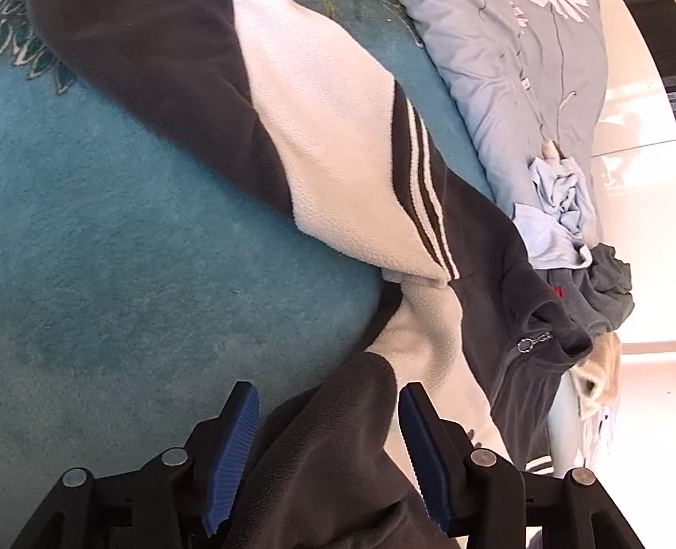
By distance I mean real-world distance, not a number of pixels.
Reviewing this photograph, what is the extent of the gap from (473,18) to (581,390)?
1.908ft

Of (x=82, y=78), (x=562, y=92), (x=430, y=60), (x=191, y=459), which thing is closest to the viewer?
(x=191, y=459)

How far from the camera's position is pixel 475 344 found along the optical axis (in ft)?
1.016

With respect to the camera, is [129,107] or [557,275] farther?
[557,275]

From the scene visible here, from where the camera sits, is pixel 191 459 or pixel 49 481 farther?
pixel 49 481

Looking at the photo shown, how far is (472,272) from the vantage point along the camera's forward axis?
1.033 feet

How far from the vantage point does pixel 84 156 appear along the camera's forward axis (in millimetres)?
125

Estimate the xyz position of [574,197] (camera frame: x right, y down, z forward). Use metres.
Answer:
(0.411, -0.140, 0.500)

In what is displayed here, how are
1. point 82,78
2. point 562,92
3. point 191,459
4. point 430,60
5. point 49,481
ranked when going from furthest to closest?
point 562,92, point 430,60, point 82,78, point 49,481, point 191,459

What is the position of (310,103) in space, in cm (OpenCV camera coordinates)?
(-1.8, -11.4, 21.4)

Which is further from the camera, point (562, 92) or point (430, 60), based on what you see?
point (562, 92)

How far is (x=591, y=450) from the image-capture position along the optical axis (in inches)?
23.08

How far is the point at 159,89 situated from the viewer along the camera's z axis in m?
0.141

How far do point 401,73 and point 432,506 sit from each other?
14.47 inches

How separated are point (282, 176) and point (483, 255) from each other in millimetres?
235

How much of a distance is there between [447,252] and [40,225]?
0.274 metres

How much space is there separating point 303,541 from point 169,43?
285mm

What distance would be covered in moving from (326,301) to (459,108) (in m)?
0.321

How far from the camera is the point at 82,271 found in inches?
4.79

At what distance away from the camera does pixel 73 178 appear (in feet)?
0.397

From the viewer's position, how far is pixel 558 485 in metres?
0.064

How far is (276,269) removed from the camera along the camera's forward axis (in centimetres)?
19.1

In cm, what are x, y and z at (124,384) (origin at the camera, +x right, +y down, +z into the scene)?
(-9.3, 4.7, 12.8)
